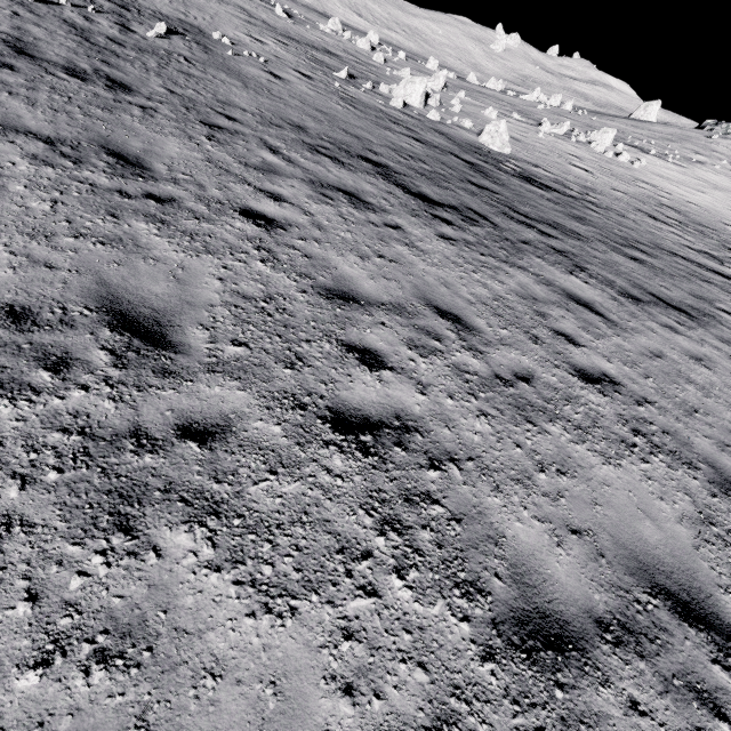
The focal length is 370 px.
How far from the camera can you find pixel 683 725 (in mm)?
2604

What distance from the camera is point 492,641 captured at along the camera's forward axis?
2.59 meters

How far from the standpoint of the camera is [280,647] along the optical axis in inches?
86.6

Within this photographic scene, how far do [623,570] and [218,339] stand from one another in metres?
4.47

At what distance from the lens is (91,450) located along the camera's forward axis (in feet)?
8.65

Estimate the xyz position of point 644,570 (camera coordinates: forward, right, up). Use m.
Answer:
(3.45, 2.64, -1.94)

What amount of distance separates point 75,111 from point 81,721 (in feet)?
28.5

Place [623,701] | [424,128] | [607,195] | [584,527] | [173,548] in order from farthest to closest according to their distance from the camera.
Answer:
[607,195], [424,128], [584,527], [623,701], [173,548]

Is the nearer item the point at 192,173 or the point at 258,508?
the point at 258,508

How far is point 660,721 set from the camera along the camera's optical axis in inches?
101

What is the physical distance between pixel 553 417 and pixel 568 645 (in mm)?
2559

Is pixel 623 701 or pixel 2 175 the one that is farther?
pixel 2 175

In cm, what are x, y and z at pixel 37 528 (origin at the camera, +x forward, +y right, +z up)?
(223, -200, -99)

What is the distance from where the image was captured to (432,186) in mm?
10430

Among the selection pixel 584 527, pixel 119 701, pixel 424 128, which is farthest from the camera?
pixel 424 128

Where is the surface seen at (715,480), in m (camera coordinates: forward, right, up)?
(4.84, 4.64, -1.52)

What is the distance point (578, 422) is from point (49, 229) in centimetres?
677

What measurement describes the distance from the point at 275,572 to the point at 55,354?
2.57m

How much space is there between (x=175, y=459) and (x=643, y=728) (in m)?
3.81

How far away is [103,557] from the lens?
2229mm

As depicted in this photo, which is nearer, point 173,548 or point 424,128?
point 173,548

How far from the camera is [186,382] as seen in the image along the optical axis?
3295 mm

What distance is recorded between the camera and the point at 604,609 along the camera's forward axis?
304 centimetres
